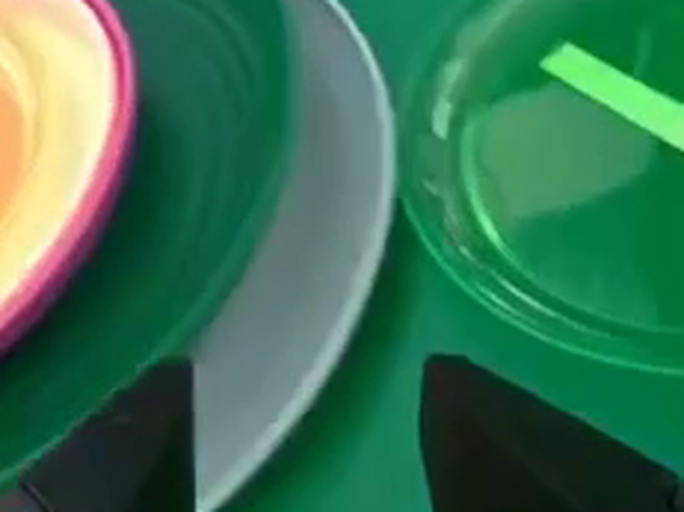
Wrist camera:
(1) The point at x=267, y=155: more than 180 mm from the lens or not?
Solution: yes
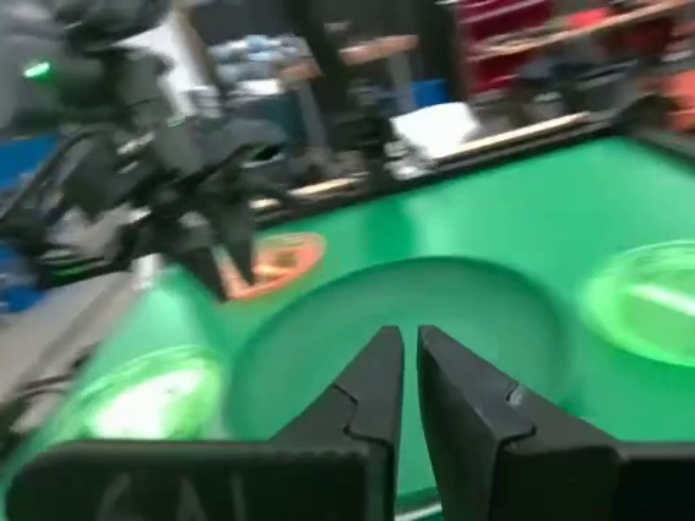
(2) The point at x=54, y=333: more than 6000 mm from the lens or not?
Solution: no
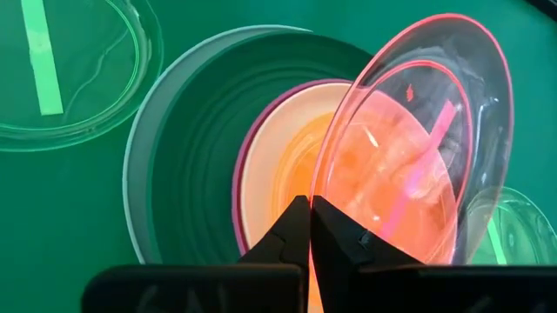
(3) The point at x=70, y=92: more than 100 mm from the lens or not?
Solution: yes
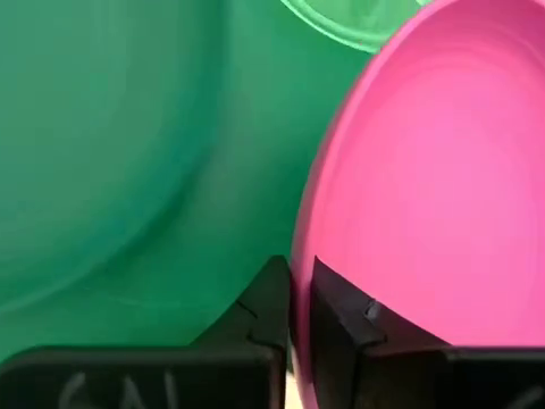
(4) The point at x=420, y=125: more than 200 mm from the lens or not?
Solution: no
